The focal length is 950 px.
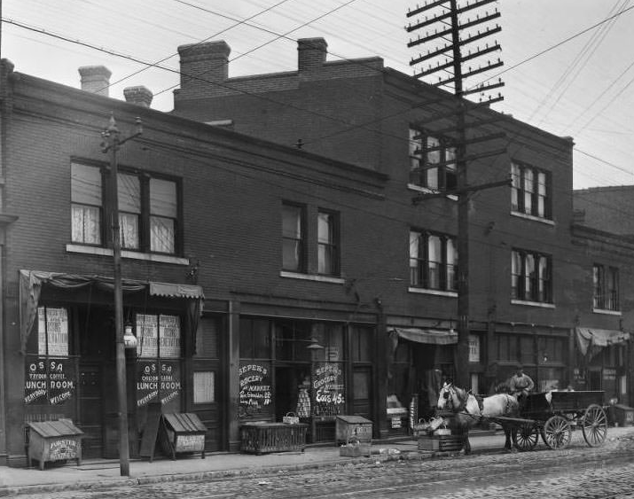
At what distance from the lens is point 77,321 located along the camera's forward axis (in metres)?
20.8

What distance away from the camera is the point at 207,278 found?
77.3 ft

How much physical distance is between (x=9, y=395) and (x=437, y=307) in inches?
651

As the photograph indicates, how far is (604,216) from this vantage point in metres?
53.6

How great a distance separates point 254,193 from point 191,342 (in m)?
4.63

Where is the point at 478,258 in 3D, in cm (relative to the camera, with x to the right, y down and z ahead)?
(575, 32, 3384)

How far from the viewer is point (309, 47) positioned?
106ft

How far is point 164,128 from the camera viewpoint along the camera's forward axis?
2277 cm

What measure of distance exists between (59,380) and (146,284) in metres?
2.83

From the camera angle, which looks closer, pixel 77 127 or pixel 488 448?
pixel 77 127

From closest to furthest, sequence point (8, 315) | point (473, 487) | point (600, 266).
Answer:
point (473, 487)
point (8, 315)
point (600, 266)

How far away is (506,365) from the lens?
35329 millimetres

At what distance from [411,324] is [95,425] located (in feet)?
41.5

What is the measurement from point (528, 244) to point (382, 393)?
36.4 feet

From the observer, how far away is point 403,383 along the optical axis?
100 feet

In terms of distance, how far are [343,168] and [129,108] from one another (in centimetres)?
807

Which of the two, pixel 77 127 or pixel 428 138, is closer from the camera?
pixel 77 127

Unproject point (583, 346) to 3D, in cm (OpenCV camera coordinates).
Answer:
(1106, 402, 3946)

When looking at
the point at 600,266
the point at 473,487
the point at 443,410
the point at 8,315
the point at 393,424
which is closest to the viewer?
the point at 473,487

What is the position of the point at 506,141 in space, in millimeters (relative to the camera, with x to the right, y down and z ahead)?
(7176, -4090, 35978)

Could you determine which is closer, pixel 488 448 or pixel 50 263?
pixel 50 263

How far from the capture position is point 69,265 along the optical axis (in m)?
20.6

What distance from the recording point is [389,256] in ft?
97.9
